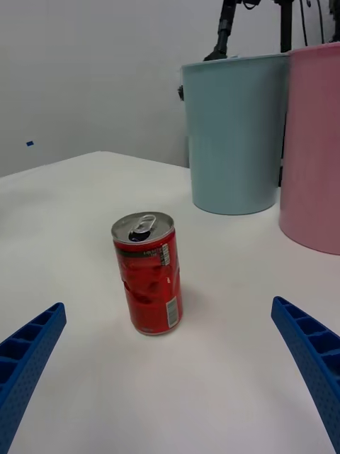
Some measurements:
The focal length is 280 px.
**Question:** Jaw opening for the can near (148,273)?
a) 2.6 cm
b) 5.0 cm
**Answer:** b)

